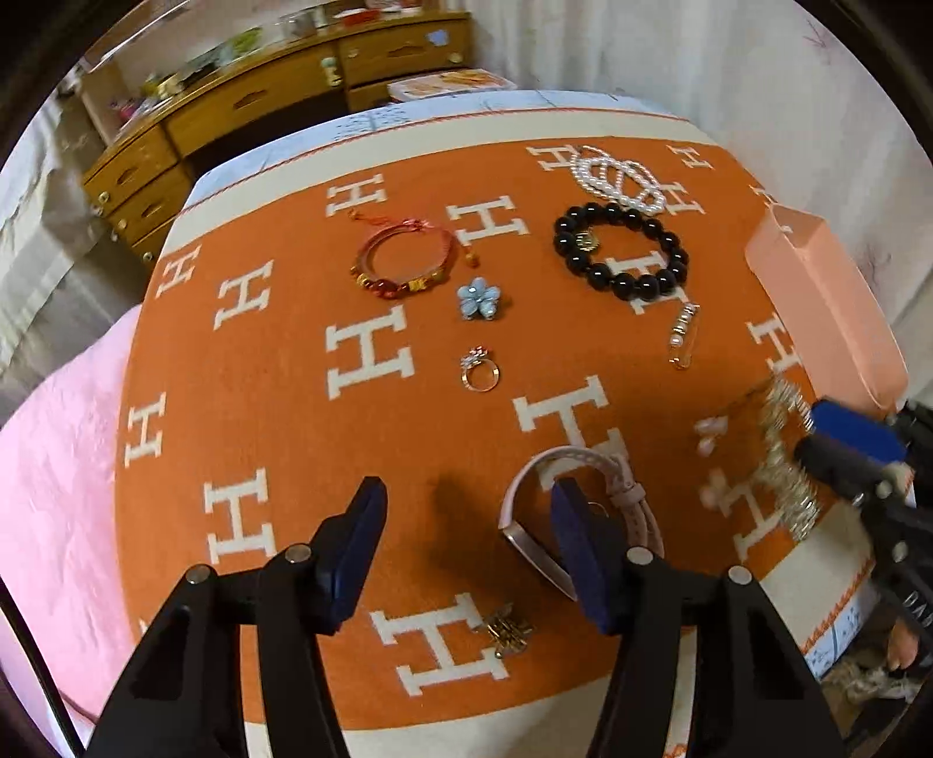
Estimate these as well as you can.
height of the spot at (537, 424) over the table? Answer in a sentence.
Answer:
Measured up from the table, the spot at (537, 424) is at 0.000 meters.
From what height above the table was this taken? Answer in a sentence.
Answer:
The lens's height over the table is 0.157 meters.
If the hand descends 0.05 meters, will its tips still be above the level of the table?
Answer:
No.
